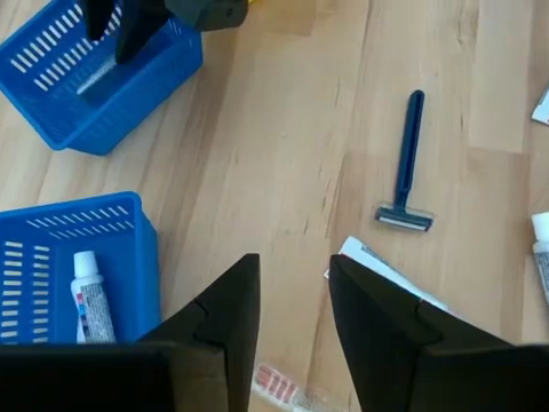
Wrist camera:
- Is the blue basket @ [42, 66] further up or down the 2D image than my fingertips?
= up
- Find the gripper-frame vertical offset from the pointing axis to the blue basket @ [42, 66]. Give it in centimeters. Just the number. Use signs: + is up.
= 6.3
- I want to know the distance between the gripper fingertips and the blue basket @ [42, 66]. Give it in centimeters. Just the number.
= 32.9
